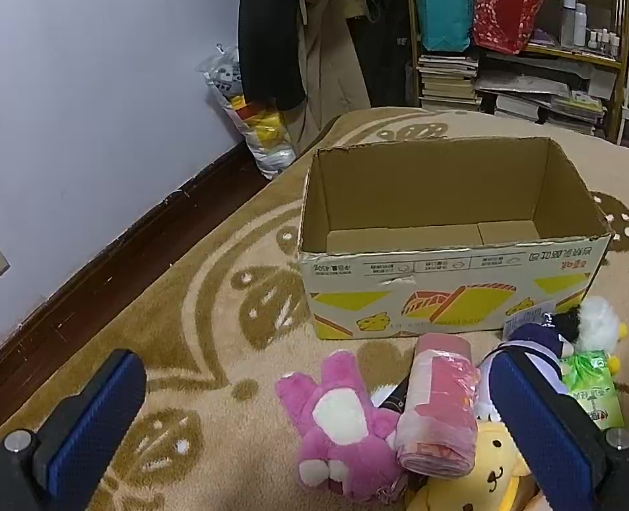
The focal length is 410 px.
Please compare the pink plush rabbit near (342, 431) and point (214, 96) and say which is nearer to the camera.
the pink plush rabbit near (342, 431)

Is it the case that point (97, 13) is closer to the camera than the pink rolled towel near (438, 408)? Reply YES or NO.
NO

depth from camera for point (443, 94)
46.6 inches

